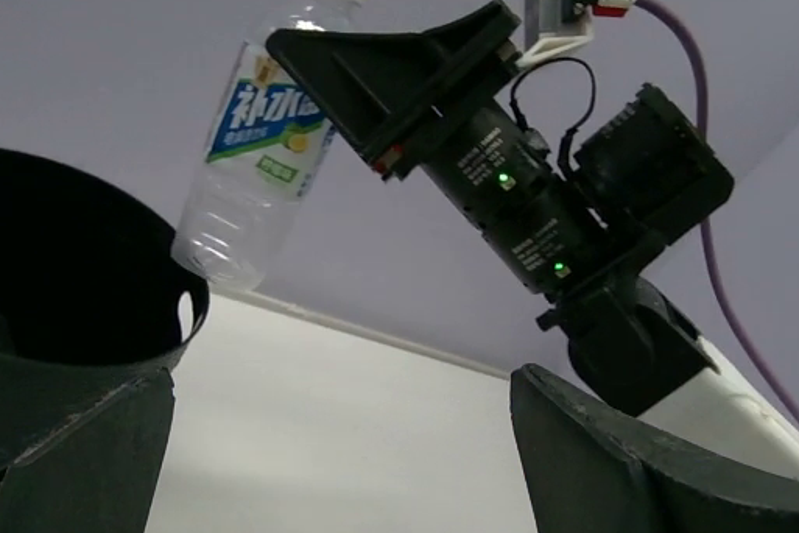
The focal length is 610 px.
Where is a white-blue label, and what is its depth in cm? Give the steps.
Position in the image: (273, 133)
Edges: (224, 100), (329, 141)
Size in pixels = √((329 − 224)² + (141 − 100)²) = 113 px
Real size ≈ 5.9 cm
Distance = focal length × real size ÷ size in pixels = 610 × 5.9 ÷ 113 = 31.8 cm
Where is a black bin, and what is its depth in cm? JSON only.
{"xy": [13, 465], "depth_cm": 8.5}
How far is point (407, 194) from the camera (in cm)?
85.8
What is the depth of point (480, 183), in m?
0.319
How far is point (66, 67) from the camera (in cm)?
65.2
